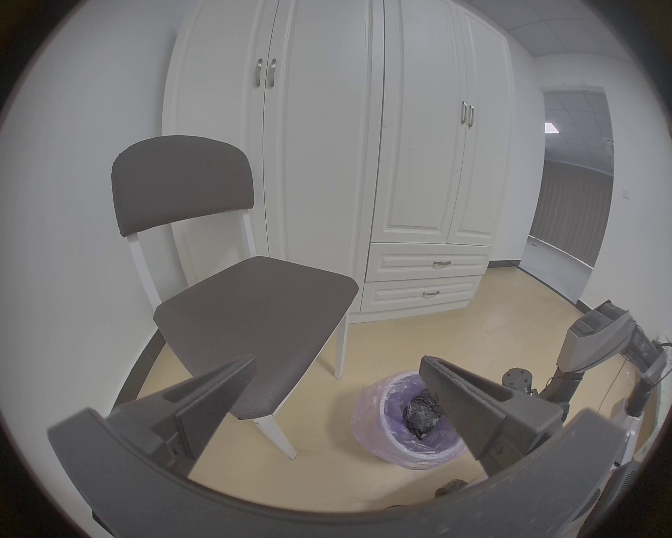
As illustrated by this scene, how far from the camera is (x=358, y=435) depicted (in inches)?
13.09

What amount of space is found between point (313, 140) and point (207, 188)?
1.193 feet

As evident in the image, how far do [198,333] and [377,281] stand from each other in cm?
70.7

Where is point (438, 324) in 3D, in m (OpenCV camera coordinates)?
(0.588, 0.312, 0.930)

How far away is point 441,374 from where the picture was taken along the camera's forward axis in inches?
2.69

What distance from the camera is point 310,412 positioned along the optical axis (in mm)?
517

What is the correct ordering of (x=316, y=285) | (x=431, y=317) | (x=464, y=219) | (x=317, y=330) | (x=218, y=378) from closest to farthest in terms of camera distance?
(x=218, y=378) → (x=317, y=330) → (x=316, y=285) → (x=464, y=219) → (x=431, y=317)

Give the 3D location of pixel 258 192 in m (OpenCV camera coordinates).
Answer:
(-0.265, -0.266, 0.568)

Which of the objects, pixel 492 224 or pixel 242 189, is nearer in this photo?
pixel 242 189

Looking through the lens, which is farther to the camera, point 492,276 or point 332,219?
point 492,276

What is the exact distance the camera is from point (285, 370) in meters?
0.227

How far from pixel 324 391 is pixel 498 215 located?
1.211 m

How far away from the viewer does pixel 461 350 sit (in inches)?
29.58

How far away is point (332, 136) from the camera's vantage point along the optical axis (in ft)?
1.716

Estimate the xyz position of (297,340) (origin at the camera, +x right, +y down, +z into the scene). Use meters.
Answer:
(-0.061, 0.113, 0.277)

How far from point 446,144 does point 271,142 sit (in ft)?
2.201

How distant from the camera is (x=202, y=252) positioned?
2.024ft

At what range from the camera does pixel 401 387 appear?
1.329ft

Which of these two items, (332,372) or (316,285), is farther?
(332,372)

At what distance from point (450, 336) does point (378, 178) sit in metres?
0.862

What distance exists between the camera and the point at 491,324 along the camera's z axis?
0.899 meters

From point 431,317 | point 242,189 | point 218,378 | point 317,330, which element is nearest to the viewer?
point 218,378

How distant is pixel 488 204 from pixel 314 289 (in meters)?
0.968
